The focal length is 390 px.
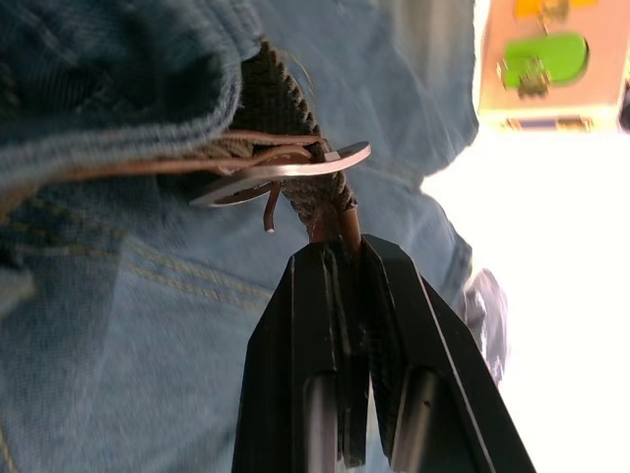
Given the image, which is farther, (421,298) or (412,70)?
(412,70)

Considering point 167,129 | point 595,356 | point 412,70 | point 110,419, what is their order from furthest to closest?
point 595,356, point 412,70, point 110,419, point 167,129

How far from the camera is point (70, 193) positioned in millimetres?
109

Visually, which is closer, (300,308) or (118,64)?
(300,308)

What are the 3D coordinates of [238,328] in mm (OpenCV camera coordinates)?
(-37, 46, 182)

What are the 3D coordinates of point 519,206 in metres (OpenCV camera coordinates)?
(0.297, -0.037, 0.561)

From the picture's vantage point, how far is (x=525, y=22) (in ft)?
1.380

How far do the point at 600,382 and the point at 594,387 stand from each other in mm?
11

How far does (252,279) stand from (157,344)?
51 mm

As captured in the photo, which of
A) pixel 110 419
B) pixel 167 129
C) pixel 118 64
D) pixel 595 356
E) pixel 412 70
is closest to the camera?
pixel 167 129

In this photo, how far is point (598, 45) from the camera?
38.9cm

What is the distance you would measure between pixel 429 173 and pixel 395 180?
0.065 m

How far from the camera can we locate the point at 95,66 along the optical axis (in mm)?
89

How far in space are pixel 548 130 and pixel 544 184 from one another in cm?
7.5

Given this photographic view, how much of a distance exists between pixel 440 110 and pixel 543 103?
218 millimetres

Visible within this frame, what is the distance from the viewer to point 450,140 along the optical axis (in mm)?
350

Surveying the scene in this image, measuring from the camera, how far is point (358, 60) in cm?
22.4

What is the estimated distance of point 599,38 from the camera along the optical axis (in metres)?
0.388

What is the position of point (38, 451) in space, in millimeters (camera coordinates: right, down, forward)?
(-83, 66, 113)

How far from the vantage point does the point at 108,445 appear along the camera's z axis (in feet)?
0.447

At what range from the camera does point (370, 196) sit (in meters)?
0.245

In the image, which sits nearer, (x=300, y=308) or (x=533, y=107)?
(x=300, y=308)

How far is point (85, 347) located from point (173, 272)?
0.038 m
